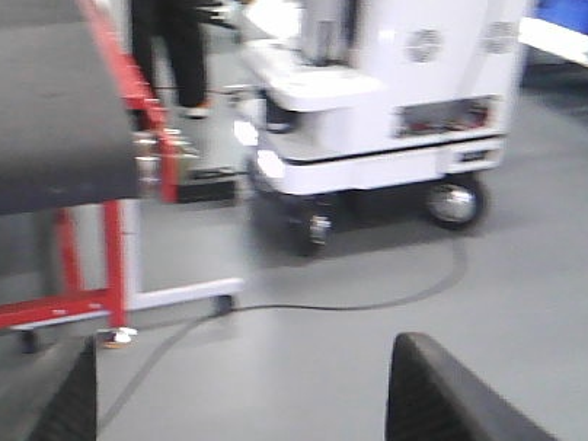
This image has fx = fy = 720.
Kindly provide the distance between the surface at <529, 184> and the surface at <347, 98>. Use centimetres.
about 107.4cm
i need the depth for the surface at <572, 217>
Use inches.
about 97.9in
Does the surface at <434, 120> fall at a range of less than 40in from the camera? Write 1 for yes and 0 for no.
0
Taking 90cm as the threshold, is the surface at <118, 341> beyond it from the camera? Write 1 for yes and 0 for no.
1
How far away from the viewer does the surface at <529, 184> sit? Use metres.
about 2.711m
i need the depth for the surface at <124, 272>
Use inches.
about 69.0in
